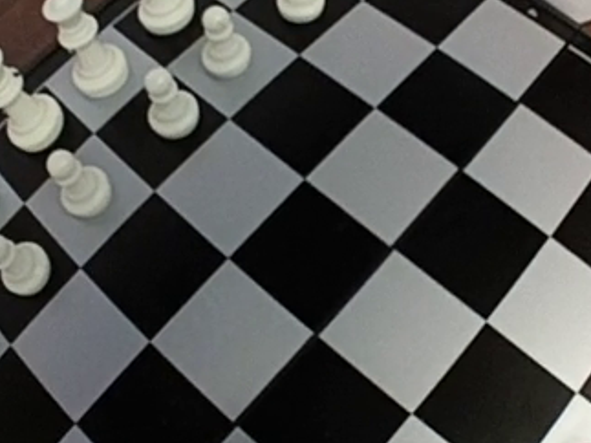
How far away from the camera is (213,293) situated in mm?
166

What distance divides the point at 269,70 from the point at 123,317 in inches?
3.46

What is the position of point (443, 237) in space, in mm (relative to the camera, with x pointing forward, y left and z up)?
(165, -41, -4)

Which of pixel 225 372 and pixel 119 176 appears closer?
pixel 225 372

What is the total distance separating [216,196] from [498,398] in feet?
0.313

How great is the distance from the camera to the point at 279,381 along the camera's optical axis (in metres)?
0.155

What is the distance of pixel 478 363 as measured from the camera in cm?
15.2

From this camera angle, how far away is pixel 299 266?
0.545ft

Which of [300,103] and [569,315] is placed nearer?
[569,315]

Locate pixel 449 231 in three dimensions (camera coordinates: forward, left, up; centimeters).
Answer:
(16.6, -4.2, -0.3)

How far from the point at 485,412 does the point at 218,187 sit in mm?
97

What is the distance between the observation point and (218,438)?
15.1 centimetres

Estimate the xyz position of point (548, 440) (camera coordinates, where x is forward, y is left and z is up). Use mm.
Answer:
(142, -64, -57)

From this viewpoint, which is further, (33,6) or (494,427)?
(33,6)

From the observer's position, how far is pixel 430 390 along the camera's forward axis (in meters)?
0.150

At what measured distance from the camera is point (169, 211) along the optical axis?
0.176m

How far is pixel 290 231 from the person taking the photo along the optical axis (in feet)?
0.559

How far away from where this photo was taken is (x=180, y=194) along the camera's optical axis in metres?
0.178

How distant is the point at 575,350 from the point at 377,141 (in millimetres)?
82

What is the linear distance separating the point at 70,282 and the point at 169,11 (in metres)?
0.093

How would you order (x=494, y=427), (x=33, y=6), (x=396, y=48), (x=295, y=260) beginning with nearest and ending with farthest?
(x=494, y=427) < (x=295, y=260) < (x=396, y=48) < (x=33, y=6)

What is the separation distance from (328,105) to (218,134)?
34 millimetres

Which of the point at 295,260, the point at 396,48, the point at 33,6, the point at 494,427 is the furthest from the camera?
the point at 33,6
